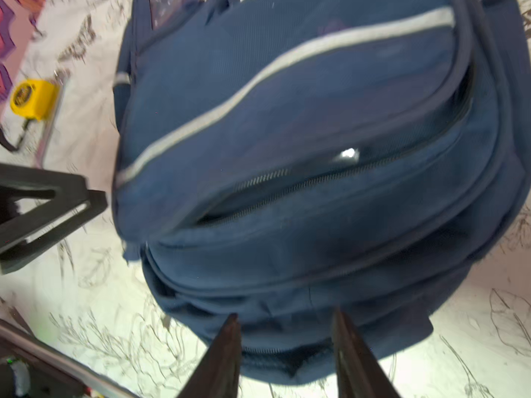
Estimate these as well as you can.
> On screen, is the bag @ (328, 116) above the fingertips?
Yes.
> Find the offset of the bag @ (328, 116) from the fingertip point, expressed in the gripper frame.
The three-part move needed to put the fingertips on the bag is 0.022 meters right, 0.060 meters up and 0.060 meters forward.
